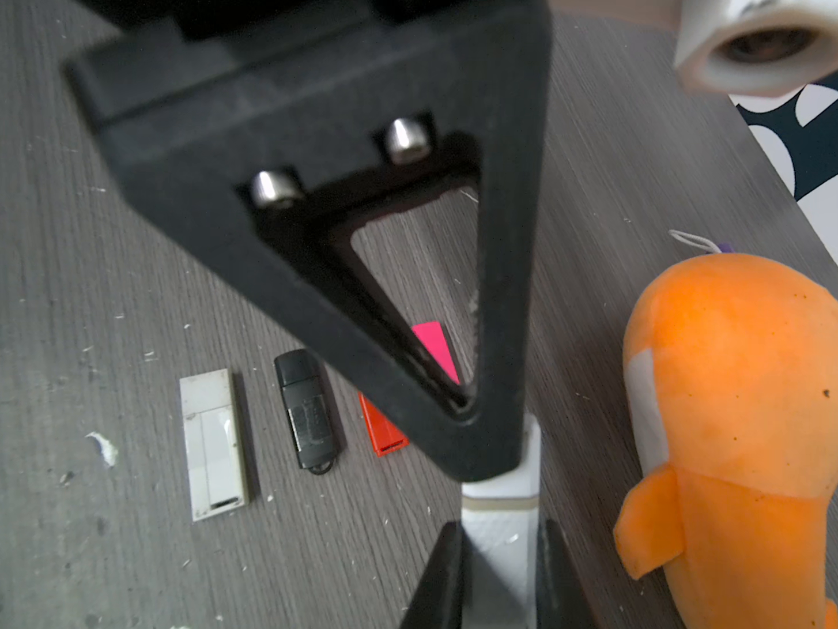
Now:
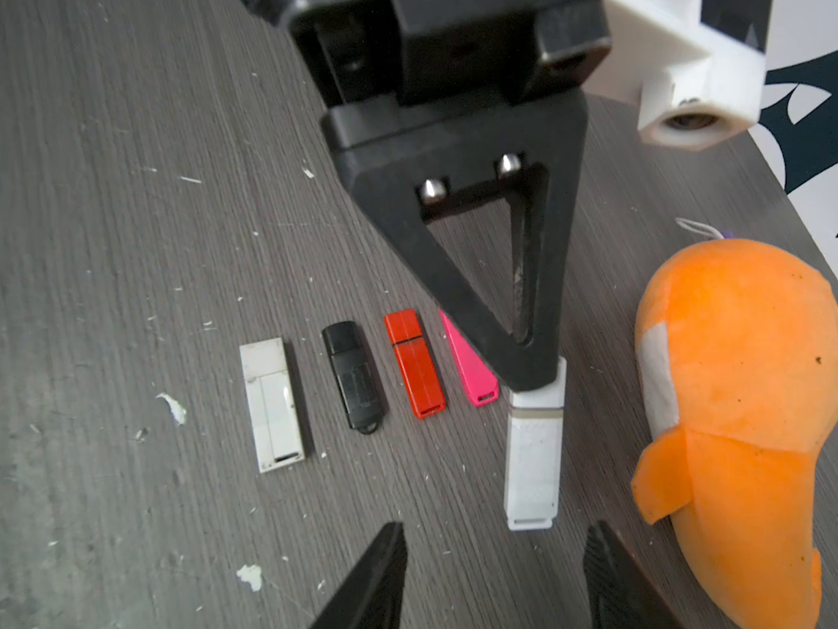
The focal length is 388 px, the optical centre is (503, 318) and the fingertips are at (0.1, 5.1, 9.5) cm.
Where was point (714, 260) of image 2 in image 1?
[707, 278]
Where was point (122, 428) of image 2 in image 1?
[44, 471]
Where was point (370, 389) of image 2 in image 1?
[325, 424]
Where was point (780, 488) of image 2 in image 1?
[785, 538]
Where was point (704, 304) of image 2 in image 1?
[693, 328]
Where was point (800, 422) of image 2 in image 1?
[807, 465]
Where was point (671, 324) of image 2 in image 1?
[658, 351]
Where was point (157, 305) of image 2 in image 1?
[95, 335]
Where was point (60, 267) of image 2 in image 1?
out of view
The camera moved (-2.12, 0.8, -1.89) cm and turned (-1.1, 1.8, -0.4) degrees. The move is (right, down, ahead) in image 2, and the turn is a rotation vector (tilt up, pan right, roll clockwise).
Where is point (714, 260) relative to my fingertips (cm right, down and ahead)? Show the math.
Match in image 1: (707, 278)
Lens distortion: small
Without the rotation = (707, 278) rotated by (1.1, -1.8, 0.4) degrees = (692, 273)
Shift in x = 692 - 714 = -22 px
Pixels from centre = 692 - 503 = 189 px
Depth = (focal length · move right - pixels from centre · move ahead) / shift = (388 · (-2.12) - 189 · (-1.89)) / (-22) = (-822.56 - (-357.21)) / (-22) = -465.35 / (-22) = 21.2 cm
Right of the camera ≈ 11.6 cm
Down from the camera ≈ -3.0 cm
From the fingertips = (right, down, depth) - fingertips = (11.6, -3.0, 21.2) - (0.1, 5.1, 9.5) = (11.5, -8.1, 11.7) cm
Between the fingers? no
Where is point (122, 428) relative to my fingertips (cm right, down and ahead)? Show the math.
Match in image 1: (44, 471)
Lens distortion: small
Without the rotation = (44, 471) rotated by (1.1, -1.8, 0.4) degrees = (16, 465)
Shift in x = 16 - 122 = -106 px
Pixels from centre = 16 - 503 = -487 px
Depth = (focal length · move right - pixels from centre · move ahead) / shift = (388 · (-2.12) - (-487) · (-1.89)) / (-106) = (-822.56 - 920.43) / (-106) = -1742.99 / (-106) = 16.4 cm
Right of the camera ≈ -16.1 cm
Down from the camera ≈ 4.3 cm
From the fingertips = (right, down, depth) - fingertips = (-16.1, 4.3, 16.4) - (0.1, 5.1, 9.5) = (-16.2, -0.8, 6.9) cm
Between the fingers? no
